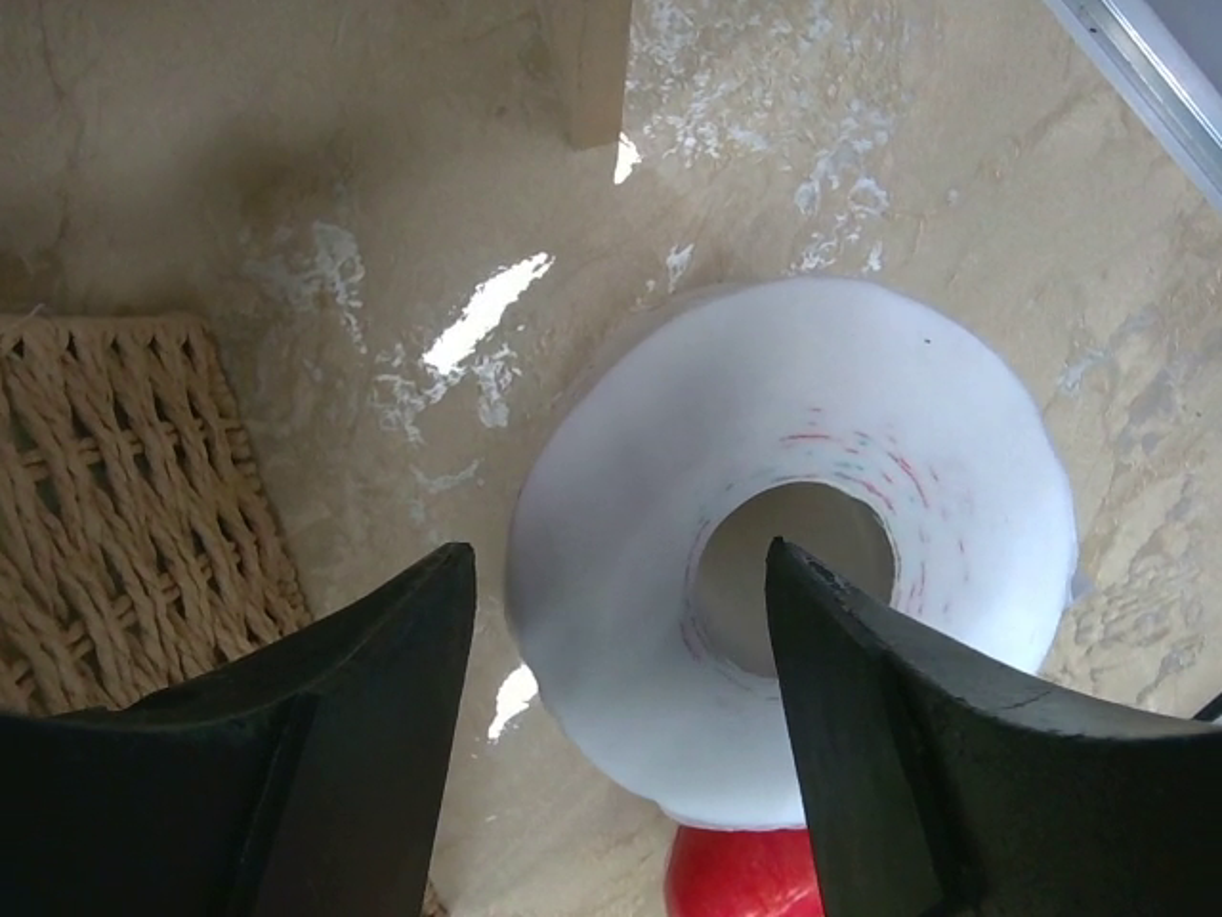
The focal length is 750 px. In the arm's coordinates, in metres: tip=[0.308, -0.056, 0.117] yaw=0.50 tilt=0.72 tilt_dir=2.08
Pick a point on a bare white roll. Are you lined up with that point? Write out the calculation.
Bare white roll: at (837, 383)
Spot straight below the gripper: (619, 560)
Offset right in the image ≈ 0.038 m
Offset up in the image ≈ 0.036 m
Image right, in the arm's axes = (cos(yaw), sin(yaw)) = (cos(0.50), sin(0.50)) = (0.878, 0.479)
Image up, in the arm's axes = (-sin(yaw), cos(yaw)) = (-0.479, 0.878)
Move = offset right * image right + offset up * image up = 0.038 * (0.878, 0.479) + 0.036 * (-0.479, 0.878) = (0.016, 0.050) m
Target = tip + move = (0.308, -0.056) + (0.016, 0.050) = (0.324, -0.006) m
Length of the move = sqrt(0.016^2 + 0.050^2) = 0.052 m
Lined up (within 0.02 m)? 0.052 >= 0.02, so no
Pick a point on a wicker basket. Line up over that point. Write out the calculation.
Wicker basket: at (146, 568)
Spot straight below the gripper: (619, 560)
Offset right in the image ≈ -0.114 m
Offset up in the image ≈ -0.011 m
Image right, in the arm's axes = (cos(yaw), sin(yaw)) = (cos(0.50), sin(0.50)) = (0.878, 0.479)
Image up, in the arm's axes = (-sin(yaw), cos(yaw)) = (-0.479, 0.878)
Move = offset right * image right + offset up * image up = -0.114 * (0.878, 0.479) + (-0.011) * (-0.479, 0.878) = (-0.095, -0.064) m
Target = tip + move = (0.308, -0.056) + (-0.095, -0.064) = (0.213, -0.120) m
Length of the move = sqrt((-0.095)^2 + (-0.064)^2) = 0.115 m
Lined up to begin with (within 0.02 m)? 0.115 >= 0.02, so no
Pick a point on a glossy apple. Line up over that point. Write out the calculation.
Glossy apple: at (722, 874)
Spot straight below the gripper: (619, 560)
Offset right in the image ≈ 0.030 m
Offset up in the image ≈ -0.111 m
Image right, in the arm's axes = (cos(yaw), sin(yaw)) = (cos(0.50), sin(0.50)) = (0.878, 0.479)
Image up, in the arm's axes = (-sin(yaw), cos(yaw)) = (-0.479, 0.878)
Move = offset right * image right + offset up * image up = 0.030 * (0.878, 0.479) + (-0.111) * (-0.479, 0.878) = (0.080, -0.083) m
Target = tip + move = (0.308, -0.056) + (0.080, -0.083) = (0.388, -0.139) m
Length of the move = sqrt(0.080^2 + (-0.083)^2) = 0.115 m
Lined up to begin with (within 0.02 m)? 0.115 >= 0.02, so no
